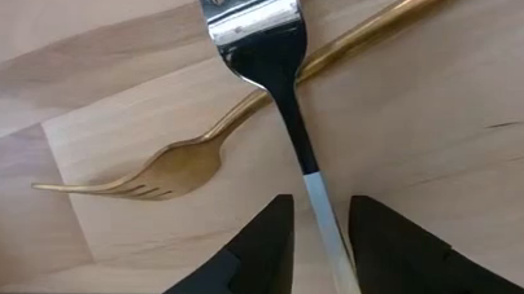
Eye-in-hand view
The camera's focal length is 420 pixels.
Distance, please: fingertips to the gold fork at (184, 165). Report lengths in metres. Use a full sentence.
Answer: From the end effector fingertips to the gold fork at (184, 165) it is 0.040 metres.
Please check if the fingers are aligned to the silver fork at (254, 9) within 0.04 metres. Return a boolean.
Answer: false
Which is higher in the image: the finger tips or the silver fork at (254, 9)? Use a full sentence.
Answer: The silver fork at (254, 9) is higher in the image.
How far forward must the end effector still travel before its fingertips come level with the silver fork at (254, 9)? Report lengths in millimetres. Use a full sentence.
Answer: Projected onto the approach axis, the distance from the fingertips to the silver fork at (254, 9) comes to 6 millimetres.
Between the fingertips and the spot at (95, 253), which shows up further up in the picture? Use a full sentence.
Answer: In the picture, the fingertips appear further up.
